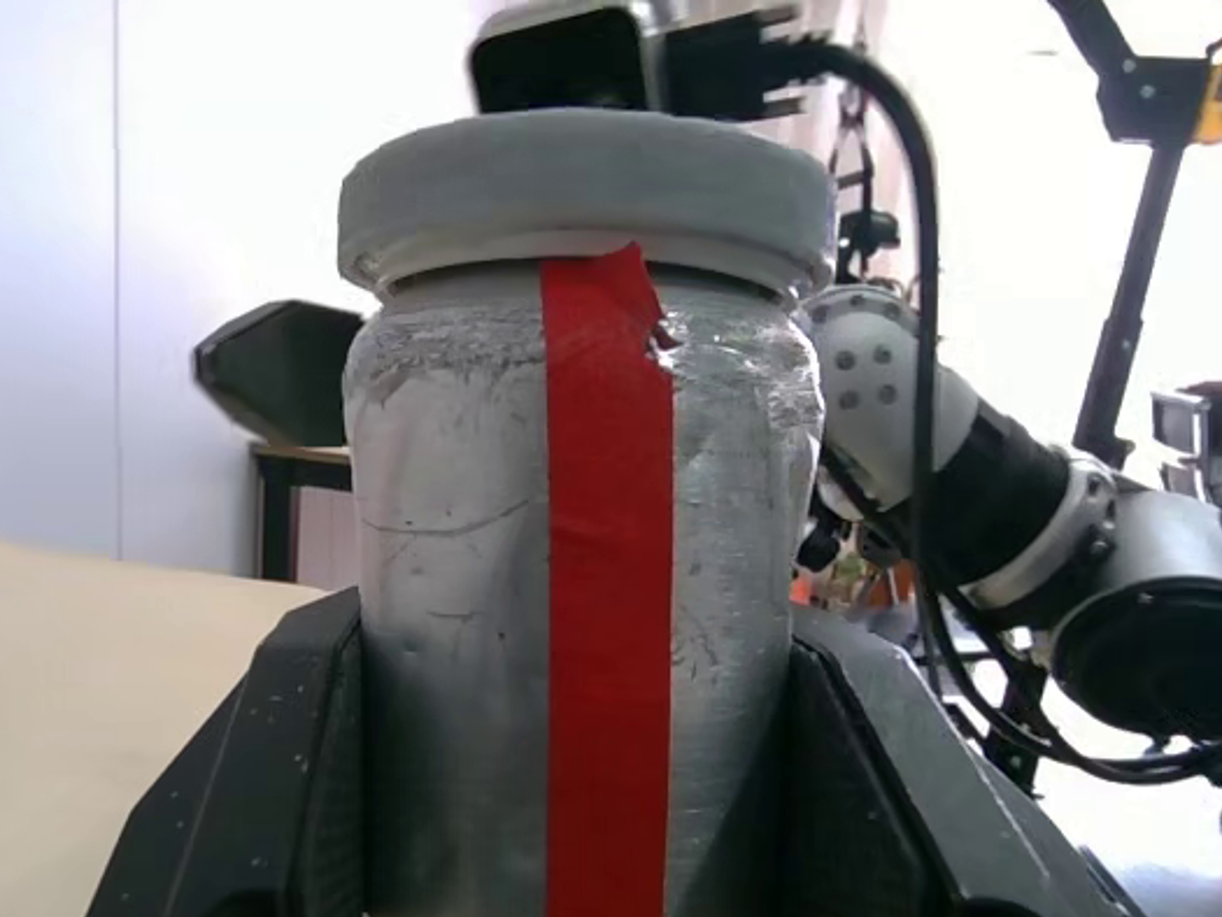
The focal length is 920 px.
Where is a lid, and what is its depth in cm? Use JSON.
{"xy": [711, 196], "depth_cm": 7.1}
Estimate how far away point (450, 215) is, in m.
0.073
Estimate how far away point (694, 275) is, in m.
0.074
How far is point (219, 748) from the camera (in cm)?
6.9
